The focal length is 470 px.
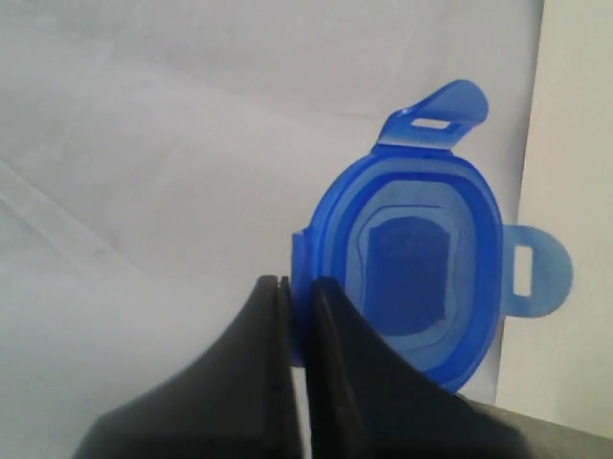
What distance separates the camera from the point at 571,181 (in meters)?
0.454

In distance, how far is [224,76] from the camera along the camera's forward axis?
0.466 meters

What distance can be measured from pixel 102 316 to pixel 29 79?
0.220 m

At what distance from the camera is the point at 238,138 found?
0.459m

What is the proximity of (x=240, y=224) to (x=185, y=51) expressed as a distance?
0.178 metres

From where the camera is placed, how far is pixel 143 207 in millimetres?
428

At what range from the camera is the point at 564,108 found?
48.5cm

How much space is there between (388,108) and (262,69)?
0.138 meters

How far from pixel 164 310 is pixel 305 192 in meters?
0.170

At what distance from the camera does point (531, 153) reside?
513 mm

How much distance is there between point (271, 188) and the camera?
1.502 feet

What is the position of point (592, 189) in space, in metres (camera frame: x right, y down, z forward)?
(0.259, -0.017, 0.429)

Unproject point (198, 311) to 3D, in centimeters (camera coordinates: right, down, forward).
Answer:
(-9.5, 9.3, 42.4)

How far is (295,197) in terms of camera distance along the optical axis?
1.515ft

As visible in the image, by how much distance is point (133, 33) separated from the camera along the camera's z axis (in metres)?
0.452

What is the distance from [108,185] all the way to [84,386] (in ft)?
0.561

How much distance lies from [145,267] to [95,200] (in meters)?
0.074

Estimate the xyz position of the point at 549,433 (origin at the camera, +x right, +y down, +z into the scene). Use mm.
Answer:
(202, 186, 393)
